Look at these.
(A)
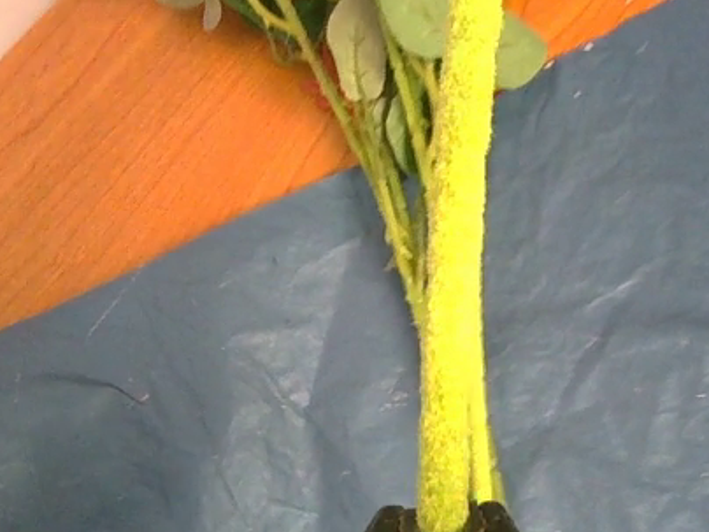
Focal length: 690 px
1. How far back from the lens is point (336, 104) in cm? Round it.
26 centimeters
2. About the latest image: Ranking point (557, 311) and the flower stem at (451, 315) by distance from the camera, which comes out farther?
point (557, 311)
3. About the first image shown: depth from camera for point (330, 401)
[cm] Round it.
23 centimeters
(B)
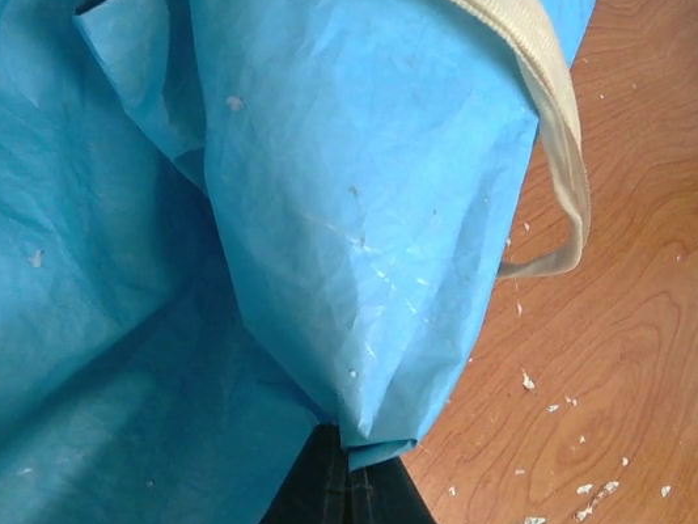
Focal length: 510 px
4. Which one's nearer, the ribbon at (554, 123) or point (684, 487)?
the ribbon at (554, 123)
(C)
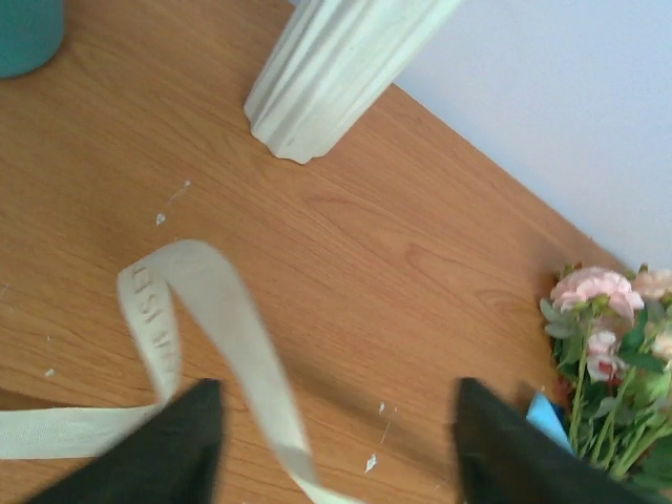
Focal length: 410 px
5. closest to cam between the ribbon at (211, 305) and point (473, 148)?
the ribbon at (211, 305)
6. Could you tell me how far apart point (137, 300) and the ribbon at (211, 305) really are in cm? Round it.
4 centimeters
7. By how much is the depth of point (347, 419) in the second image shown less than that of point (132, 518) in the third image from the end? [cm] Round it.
14 centimeters
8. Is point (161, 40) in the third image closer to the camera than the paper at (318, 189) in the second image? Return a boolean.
false
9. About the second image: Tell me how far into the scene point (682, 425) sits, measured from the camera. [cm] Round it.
26 centimeters
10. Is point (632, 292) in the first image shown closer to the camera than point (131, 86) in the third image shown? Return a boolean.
true
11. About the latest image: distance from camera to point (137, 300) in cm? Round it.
24 centimeters
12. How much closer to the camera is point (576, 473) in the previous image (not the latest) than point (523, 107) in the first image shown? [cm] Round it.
5 centimeters
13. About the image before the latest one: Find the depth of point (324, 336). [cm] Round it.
8 centimeters
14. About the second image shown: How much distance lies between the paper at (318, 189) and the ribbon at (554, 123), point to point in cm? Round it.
5 centimeters
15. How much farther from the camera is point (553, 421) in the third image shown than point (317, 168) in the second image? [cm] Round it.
28 centimeters
